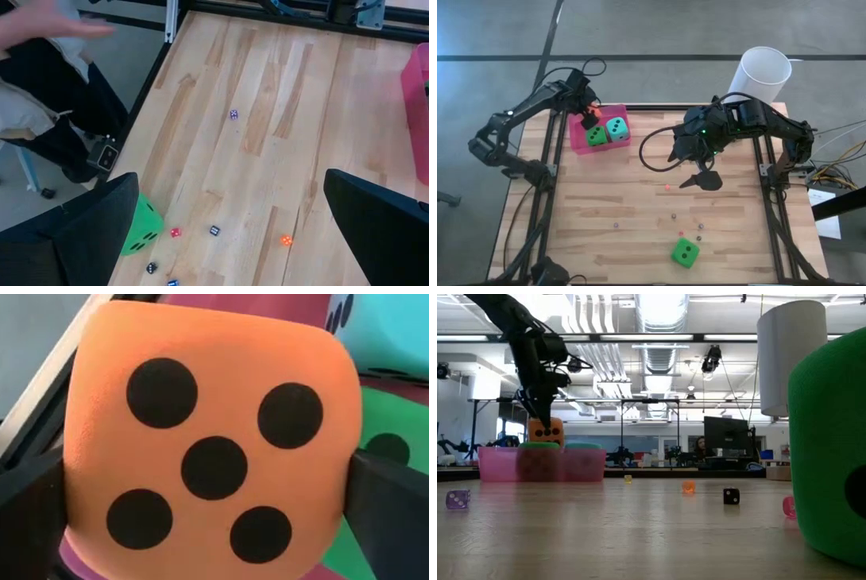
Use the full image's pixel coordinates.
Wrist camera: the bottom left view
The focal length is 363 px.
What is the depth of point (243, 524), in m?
0.09
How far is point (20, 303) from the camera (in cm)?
117.4
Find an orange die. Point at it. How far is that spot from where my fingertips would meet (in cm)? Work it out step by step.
Where the fingertips would meet: pixel (207, 456), depth: about 11.0 cm
Orange die: pixel (210, 481), depth: about 9.2 cm
Ahead = object depth - fingertip depth = 9.2 - 11.0 = -1.8 cm
Right of the fingertips: about -0.1 cm
Down from the fingertips: about 0.3 cm
Distance = sqrt(ahead^2 + right^2 + down^2) = sqrt((-1.8)^2 + (-0.1)^2 + 0.3^2) = 1.8 cm
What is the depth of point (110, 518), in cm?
9.2
